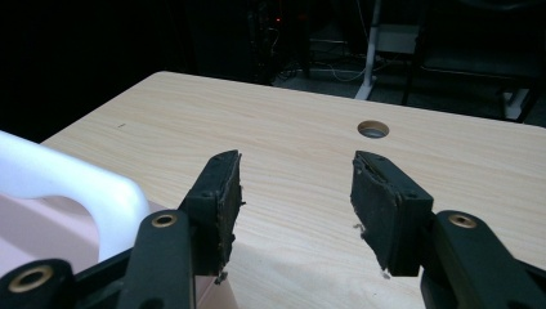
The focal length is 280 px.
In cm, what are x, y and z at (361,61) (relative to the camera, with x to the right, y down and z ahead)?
(64.2, -67.3, 202.2)

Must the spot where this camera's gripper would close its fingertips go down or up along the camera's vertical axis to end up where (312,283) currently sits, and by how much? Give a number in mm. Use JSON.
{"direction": "down", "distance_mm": 123}

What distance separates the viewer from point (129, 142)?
0.488 metres

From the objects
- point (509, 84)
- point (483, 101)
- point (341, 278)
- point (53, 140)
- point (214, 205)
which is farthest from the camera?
point (483, 101)

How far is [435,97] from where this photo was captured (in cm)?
163.5

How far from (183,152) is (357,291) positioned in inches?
12.62

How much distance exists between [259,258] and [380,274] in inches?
4.92

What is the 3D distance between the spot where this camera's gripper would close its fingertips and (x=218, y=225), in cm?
4.8

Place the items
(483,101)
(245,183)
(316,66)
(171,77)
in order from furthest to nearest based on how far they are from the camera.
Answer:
1. (316,66)
2. (483,101)
3. (171,77)
4. (245,183)

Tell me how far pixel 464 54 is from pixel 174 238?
1.309m

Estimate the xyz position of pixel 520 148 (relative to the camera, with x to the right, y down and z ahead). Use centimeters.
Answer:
(35.0, -0.8, 39.2)

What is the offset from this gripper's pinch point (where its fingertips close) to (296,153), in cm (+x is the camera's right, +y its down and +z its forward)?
(2.8, -0.7, 31.4)

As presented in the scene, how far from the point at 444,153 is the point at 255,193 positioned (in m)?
0.275

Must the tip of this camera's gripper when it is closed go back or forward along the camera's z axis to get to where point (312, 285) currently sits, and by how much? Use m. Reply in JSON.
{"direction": "forward", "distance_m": 0.164}

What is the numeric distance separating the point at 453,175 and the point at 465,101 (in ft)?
4.995

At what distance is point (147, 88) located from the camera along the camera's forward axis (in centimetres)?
64.1

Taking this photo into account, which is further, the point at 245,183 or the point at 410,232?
the point at 245,183

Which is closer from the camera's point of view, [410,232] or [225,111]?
[410,232]

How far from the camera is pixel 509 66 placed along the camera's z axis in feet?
3.257

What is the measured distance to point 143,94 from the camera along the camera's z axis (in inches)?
24.29

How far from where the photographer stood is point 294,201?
14.08 inches

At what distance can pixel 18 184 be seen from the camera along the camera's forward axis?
0.445 ft

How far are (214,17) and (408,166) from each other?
4.706 ft

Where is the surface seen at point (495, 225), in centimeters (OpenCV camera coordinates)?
(24.5, 7.9, 30.6)

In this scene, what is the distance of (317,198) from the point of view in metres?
0.358

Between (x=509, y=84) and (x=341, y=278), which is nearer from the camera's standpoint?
(x=341, y=278)

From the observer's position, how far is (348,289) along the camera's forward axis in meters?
0.271
